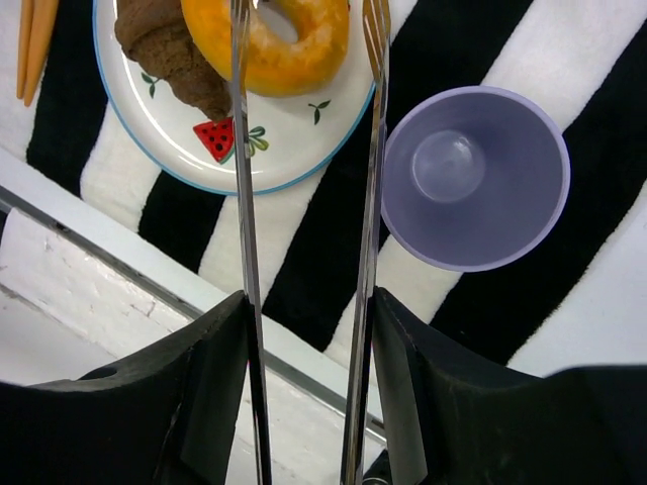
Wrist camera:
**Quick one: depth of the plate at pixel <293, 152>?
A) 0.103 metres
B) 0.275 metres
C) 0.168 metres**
B

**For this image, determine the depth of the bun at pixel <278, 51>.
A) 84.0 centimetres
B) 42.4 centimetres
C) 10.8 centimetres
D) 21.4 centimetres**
D

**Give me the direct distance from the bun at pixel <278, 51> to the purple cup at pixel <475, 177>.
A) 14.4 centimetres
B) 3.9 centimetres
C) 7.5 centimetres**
A

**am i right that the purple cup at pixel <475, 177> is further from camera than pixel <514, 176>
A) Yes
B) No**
A

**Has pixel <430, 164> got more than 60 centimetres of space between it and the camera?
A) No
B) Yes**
A

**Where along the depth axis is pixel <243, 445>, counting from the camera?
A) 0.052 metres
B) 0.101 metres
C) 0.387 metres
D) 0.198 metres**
C

